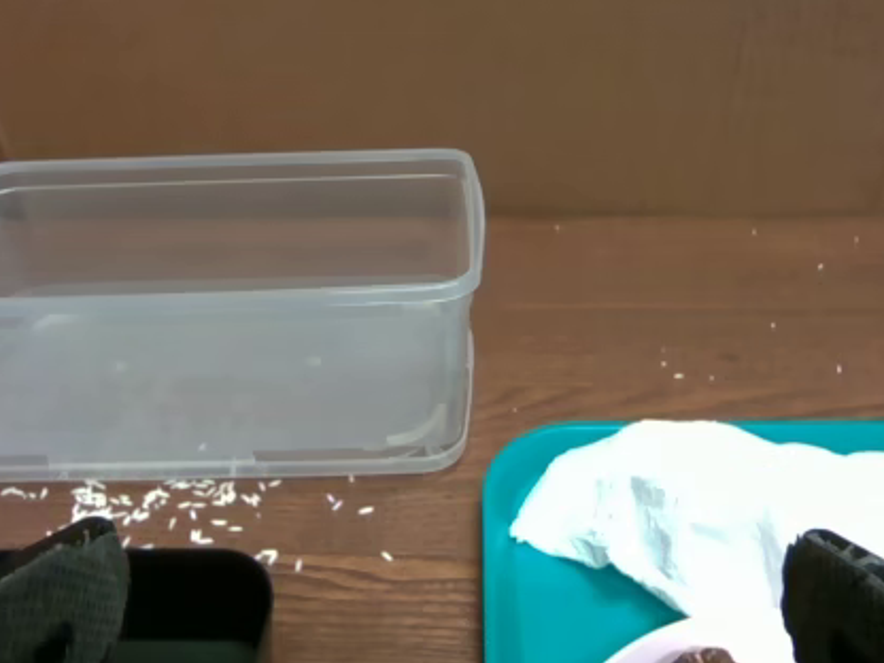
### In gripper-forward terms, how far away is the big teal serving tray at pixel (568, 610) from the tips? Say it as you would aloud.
twelve centimetres

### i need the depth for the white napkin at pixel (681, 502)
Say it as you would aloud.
twenty-six centimetres

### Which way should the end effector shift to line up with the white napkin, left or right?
right

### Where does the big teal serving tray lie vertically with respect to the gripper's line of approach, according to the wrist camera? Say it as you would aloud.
fifteen centimetres down

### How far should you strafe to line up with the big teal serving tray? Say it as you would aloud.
four centimetres right

